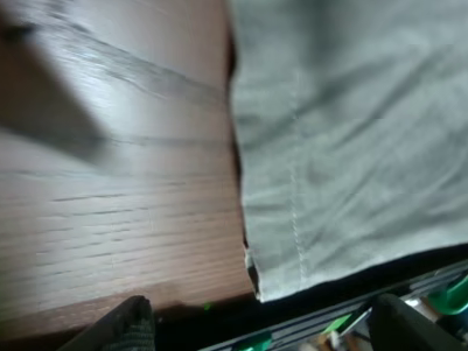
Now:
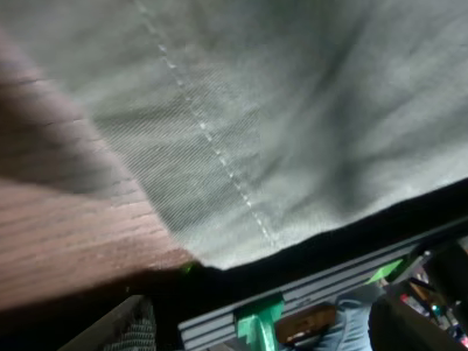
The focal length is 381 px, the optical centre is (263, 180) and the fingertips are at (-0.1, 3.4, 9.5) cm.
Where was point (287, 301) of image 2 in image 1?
[272, 340]
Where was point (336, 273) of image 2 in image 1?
[308, 319]
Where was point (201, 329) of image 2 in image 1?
out of view
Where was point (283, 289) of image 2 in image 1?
[271, 329]
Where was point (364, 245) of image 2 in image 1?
[333, 299]
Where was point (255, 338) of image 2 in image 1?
out of view
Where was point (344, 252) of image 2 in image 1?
[317, 304]
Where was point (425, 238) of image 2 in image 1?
[371, 297]
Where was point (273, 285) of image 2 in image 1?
[265, 325]
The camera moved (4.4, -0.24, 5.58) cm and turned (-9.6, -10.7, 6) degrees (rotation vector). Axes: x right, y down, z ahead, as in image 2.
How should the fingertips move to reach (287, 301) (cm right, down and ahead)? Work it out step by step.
Same point in image 1: (272, 340)
Lens distortion: small
With the camera's turn undone = (272, 340) rotated by (9.6, 10.7, -6) degrees = (355, 267)
Disparity in x = 355 - 287 = 68 px
Pixels from centre = 355 - 263 = 92 px
Depth = (focal length * move right - pixels from centre * move ahead) / disparity = (381 * 4.4 - 92 * 5.58) / 68 = (1676.4 - 513.36) / 68 = 1163.04 / 68 = 17.1 cm
Right of the camera = (x - centre x) * depth / focal length = (287 - 263) * 17.1 / 381 = 1.1 cm
Down from the camera = (y - centre y) * depth / focal length = (301 - 180) * 17.1 / 381 = 5.4 cm
Offset = (right, down, depth) - fingertips = (1.1, 5.4, 17.1) - (-0.1, 3.4, 9.5) = (1.2, 2.0, 7.6) cm
Between the fingers? no
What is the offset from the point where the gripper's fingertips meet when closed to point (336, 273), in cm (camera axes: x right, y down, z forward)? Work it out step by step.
Same point in image 1: (308, 319)
Lens distortion: small
With the camera's turn undone = (308, 319) rotated by (9.6, 10.7, -6) degrees = (390, 245)
Disparity in x = 390 - 336 = 54 px
Pixels from centre = 390 - 263 = 127 px
Depth = (focal length * move right - pixels from centre * move ahead) / disparity = (381 * 4.4 - 127 * 5.58) / 54 = (1676.4 - 708.66) / 54 = 967.74 / 54 = 17.9 cm
Right of the camera = (x - centre x) * depth / focal length = (336 - 263) * 17.9 / 381 = 3.4 cm
Down from the camera = (y - centre y) * depth / focal length = (273 - 180) * 17.9 / 381 = 4.4 cm
Offset = (right, down, depth) - fingertips = (3.4, 4.4, 17.9) - (-0.1, 3.4, 9.5) = (3.5, 1.0, 8.4) cm
Between the fingers? no
